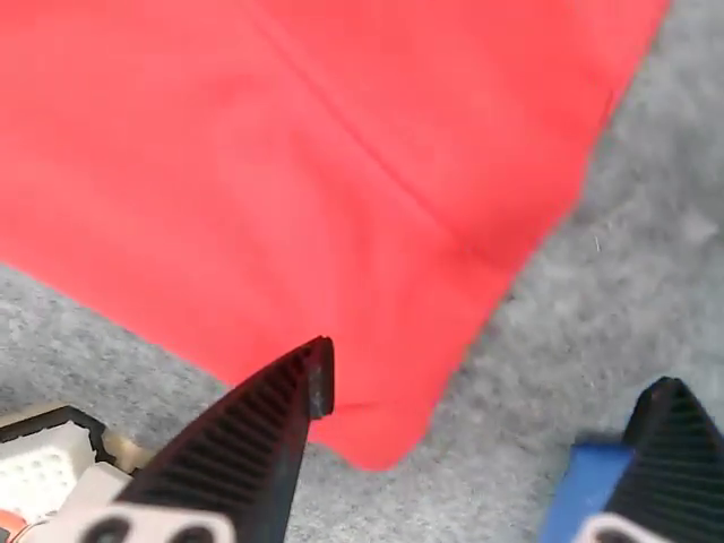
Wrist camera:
Estimate depth: point (266,447).
a) 3.7 inches
b) 2.2 inches
Answer:
a
Can you measure point (93,276) to point (204,336)?
a) 1.8 inches
b) 1.2 inches
Answer:
a
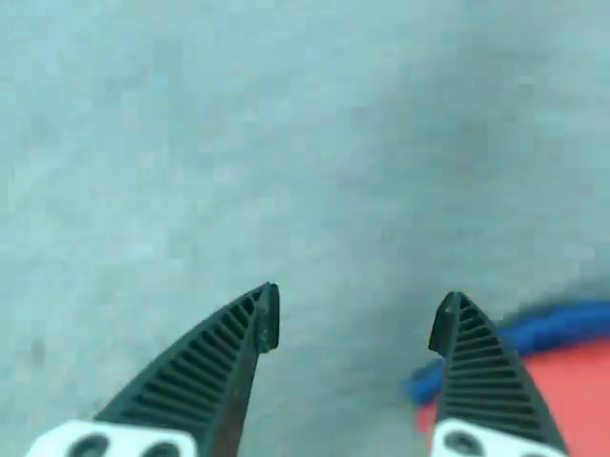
Estimate depth: point (143,401).
a) 6.9 inches
b) 3.3 inches
Answer:
b
Can you measure point (213,227) to point (143,401)?
a) 7.3 inches
b) 2.7 inches
c) 11.9 inches
d) 4.4 inches
Answer:
a
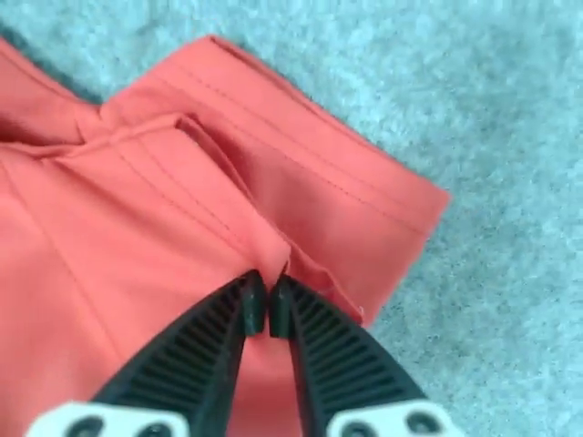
Estimate depth: point (282,141).
a) 20.7 inches
b) 10.3 inches
c) 2.6 inches
d) 5.1 inches
Answer:
d
Can you measure point (40,354) to point (424,265)?
a) 5.5 inches
b) 9.1 inches
Answer:
a
